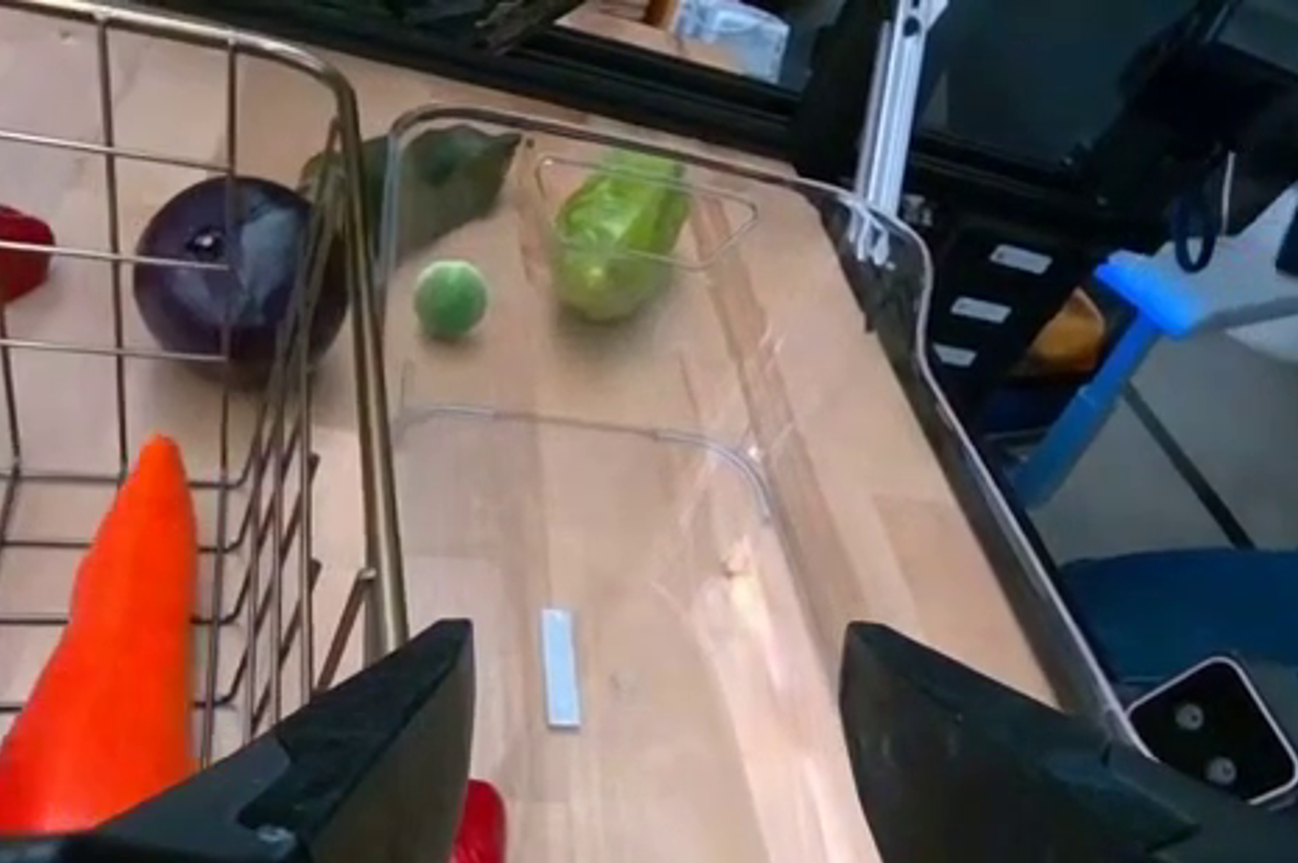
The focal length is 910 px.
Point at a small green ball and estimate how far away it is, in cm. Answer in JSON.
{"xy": [447, 288], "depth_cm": 34.7}
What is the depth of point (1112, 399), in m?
1.02
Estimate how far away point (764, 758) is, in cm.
27.1
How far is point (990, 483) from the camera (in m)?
0.40
